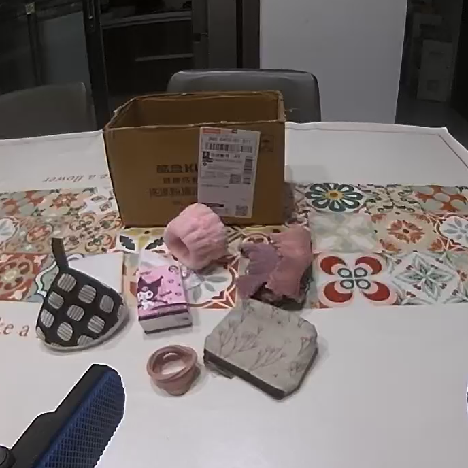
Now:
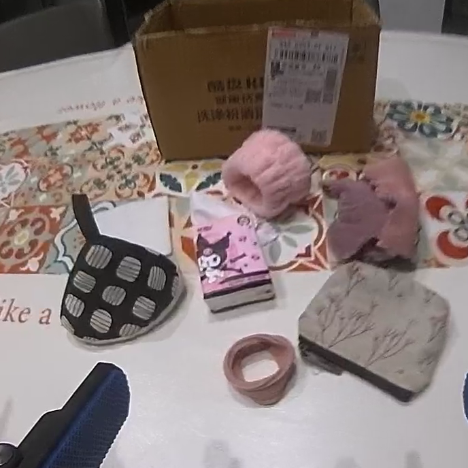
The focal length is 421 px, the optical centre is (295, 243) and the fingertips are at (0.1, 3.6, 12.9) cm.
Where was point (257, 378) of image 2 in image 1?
[168, 373]
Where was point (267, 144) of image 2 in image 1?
[195, 214]
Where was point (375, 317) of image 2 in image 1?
[260, 337]
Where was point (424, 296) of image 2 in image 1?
[297, 322]
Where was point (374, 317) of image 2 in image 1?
[260, 337]
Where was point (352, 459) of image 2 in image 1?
[234, 436]
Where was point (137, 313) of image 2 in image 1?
[91, 328]
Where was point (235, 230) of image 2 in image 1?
[166, 275]
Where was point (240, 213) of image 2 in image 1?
[172, 264]
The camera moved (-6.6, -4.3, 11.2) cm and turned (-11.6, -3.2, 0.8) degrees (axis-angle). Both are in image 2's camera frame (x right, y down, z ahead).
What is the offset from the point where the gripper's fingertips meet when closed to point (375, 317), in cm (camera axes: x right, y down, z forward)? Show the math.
Same point in image 1: (260, 337)
Lens distortion: small
Without the rotation = (260, 337) rotated by (11.6, 3.2, -0.8) degrees = (285, 250)
Parallax in x = 285 - 375 = -90 px
Pixels from centre = 285 - 295 = -10 px
Depth = (focal length × move right - pixels from centre × move ahead) / parallax = (421 × (-6.6) - (-10) × 11.2) / (-90) = (-2778.6 - (-112)) / (-90) = -2666.6 / (-90) = 29.6 cm
Right of the camera = (x - centre x) × depth / focal length = (375 - 295) × 29.6 / 421 = 5.6 cm
Down from the camera = (y - centre y) × depth / focal length = (317 - 243) × 29.6 / 421 = 5.2 cm
Offset = (right, down, depth) - fingertips = (5.6, 5.2, 29.6) - (0.1, 3.6, 12.9) = (5.5, 1.6, 16.7) cm
Would closing now pinch that exact spot? no
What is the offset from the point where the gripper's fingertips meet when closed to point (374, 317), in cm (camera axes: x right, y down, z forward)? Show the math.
Same point in image 1: (260, 337)
Lens distortion: small
Without the rotation = (260, 337) rotated by (11.6, 3.2, -0.8) degrees = (285, 250)
Parallax in x = 285 - 374 = -89 px
Pixels from centre = 285 - 295 = -10 px
Depth = (focal length × move right - pixels from centre × move ahead) / parallax = (421 × (-6.6) - (-10) × 11.2) / (-89) = (-2778.6 - (-112)) / (-89) = -2666.6 / (-89) = 30.0 cm
Right of the camera ≈ 5.8 cm
Down from the camera ≈ 5.4 cm
Offset = (right, down, depth) - fingertips = (5.8, 5.4, 30.0) - (0.1, 3.6, 12.9) = (5.7, 1.8, 17.1) cm
Would closing now pinch that exact spot? no
